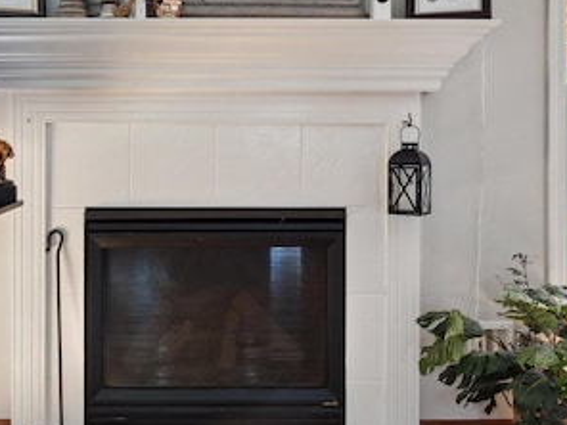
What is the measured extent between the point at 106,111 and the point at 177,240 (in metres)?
0.52

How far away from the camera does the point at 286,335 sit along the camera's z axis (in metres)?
2.42

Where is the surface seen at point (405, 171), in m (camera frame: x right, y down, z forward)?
(0.41, -0.14, 2.24)

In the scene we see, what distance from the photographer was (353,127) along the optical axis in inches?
91.6

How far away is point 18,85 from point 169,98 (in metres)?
0.52

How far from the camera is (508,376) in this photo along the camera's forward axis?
7.17 feet

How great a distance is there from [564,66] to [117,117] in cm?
163

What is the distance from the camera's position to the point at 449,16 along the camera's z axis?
2.28 meters

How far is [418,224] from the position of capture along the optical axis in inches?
92.2

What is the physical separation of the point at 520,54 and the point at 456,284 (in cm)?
87

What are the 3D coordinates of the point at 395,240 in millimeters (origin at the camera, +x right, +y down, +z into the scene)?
(392, 92, 2350)

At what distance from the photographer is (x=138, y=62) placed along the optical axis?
2.16 metres

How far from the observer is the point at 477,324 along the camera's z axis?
227 centimetres

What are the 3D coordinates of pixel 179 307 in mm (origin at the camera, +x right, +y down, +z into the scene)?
(-379, 336, 2378)

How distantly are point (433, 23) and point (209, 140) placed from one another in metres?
0.85

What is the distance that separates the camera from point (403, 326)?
237 centimetres

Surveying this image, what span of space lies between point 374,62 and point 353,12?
0.24m

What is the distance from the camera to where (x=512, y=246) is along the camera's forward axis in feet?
8.01
